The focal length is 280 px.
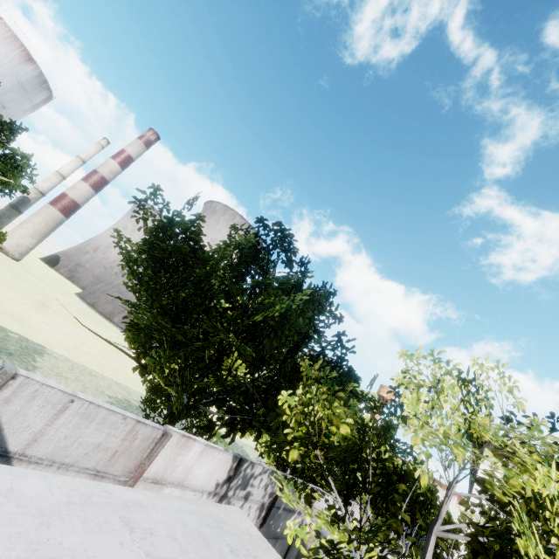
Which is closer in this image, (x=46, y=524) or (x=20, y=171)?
(x=46, y=524)

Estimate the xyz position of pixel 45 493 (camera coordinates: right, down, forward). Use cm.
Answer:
(-207, 189, 247)

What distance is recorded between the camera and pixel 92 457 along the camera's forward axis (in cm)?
445

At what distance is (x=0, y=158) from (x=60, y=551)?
40.8 ft

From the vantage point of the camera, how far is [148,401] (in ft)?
27.2

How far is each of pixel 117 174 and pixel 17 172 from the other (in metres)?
59.7

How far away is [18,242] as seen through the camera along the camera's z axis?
165ft

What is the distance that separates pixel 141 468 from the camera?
5074mm

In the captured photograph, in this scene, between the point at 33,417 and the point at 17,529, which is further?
the point at 33,417

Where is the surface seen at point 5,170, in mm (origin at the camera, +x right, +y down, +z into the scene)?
(-9299, -3693, 9492)

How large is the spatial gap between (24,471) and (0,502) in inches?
18.7

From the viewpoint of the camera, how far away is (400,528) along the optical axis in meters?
4.42

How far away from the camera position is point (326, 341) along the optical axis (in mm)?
9992

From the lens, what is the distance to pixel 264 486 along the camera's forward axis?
8.40 m

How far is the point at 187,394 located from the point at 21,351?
14.2 metres

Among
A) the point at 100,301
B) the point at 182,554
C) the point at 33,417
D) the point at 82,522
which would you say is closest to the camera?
the point at 82,522

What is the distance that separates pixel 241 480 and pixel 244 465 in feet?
1.45

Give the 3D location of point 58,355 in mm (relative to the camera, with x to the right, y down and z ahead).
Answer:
(-14931, 5174, 18922)

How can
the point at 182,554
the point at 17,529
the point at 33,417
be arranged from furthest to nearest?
the point at 33,417 → the point at 182,554 → the point at 17,529

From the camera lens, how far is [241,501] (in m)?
7.74

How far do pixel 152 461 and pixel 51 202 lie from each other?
218 ft

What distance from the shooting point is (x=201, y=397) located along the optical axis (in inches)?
333

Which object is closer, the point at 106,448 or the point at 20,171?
the point at 106,448
